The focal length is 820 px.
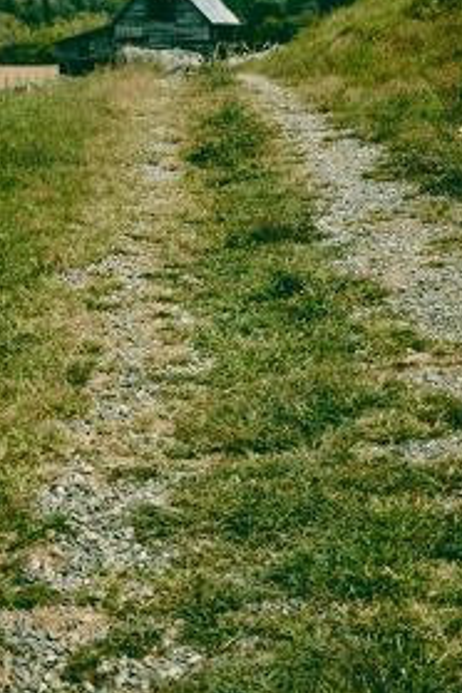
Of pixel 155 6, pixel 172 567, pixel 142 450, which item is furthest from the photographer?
pixel 155 6

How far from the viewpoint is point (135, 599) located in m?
4.82

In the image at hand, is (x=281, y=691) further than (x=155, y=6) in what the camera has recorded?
No

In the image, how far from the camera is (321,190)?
42.7ft

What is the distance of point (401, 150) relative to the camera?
1466cm

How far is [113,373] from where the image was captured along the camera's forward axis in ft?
24.6

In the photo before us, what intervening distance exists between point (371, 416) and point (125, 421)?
1.94 metres

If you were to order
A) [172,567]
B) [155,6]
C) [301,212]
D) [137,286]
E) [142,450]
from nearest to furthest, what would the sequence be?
[172,567] → [142,450] → [137,286] → [301,212] → [155,6]

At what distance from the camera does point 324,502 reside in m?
5.51

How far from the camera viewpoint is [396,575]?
4781 millimetres

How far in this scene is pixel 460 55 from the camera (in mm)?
19639

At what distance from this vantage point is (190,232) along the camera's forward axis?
11.4 meters

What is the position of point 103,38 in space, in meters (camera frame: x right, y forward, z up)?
(-9.30, 57.42, 22.43)

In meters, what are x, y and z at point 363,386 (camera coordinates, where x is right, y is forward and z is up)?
(1.08, 6.89, -0.30)

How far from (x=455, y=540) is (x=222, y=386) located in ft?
8.69

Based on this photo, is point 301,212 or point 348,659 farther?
point 301,212

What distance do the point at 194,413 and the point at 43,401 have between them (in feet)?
4.16

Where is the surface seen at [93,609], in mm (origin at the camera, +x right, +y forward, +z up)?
(-780, 4792, -1456)

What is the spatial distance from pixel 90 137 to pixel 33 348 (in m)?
10.2

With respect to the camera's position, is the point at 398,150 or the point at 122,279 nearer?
the point at 122,279

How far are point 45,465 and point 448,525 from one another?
9.25 ft

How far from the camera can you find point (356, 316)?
8.38m

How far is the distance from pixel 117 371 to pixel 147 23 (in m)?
52.2
